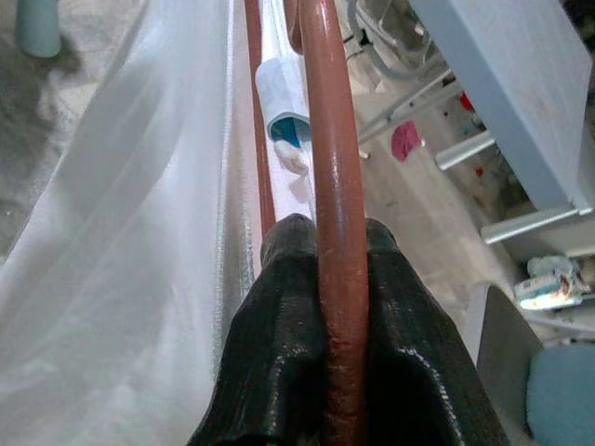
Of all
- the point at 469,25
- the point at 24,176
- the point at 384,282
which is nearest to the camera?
the point at 384,282

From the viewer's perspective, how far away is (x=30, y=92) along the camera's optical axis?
860 mm

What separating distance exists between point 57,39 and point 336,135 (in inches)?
42.04

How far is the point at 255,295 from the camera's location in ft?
0.21

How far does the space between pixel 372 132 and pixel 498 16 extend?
0.48 metres

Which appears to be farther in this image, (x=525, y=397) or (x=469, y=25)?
(x=525, y=397)

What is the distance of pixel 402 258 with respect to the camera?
7.1 centimetres

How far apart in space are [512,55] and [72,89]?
93.6cm

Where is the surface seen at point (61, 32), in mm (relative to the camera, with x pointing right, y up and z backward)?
(-587, 464, -941)

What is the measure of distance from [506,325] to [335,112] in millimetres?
1042

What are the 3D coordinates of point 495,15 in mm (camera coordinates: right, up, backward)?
(299, 310, -575)

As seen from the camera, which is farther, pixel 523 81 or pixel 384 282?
pixel 523 81

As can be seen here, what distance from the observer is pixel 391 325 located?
0.185ft

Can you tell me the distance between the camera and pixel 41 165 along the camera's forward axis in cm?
82.9

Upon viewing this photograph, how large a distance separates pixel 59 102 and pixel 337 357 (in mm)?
1046

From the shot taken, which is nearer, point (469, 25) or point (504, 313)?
point (469, 25)

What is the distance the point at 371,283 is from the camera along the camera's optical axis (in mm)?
65

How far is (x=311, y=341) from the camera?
5.5 centimetres

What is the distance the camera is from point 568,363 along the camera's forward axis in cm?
89.1

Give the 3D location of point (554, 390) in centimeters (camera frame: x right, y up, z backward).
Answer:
(58.7, -39.3, -86.9)

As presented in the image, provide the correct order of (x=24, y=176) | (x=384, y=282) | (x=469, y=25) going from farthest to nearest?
(x=24, y=176) > (x=469, y=25) > (x=384, y=282)

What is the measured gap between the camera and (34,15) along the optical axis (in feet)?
2.69

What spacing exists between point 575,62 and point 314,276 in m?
1.10
